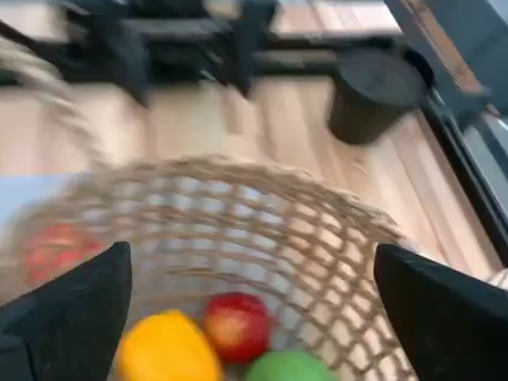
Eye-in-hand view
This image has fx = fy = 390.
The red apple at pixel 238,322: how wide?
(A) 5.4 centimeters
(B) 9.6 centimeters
A
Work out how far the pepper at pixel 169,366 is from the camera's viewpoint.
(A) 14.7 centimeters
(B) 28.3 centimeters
B
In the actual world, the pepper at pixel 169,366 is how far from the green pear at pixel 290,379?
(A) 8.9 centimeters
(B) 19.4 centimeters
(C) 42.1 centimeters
A
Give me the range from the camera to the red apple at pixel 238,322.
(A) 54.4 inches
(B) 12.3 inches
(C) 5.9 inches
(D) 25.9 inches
B
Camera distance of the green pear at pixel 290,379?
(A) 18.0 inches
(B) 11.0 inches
B
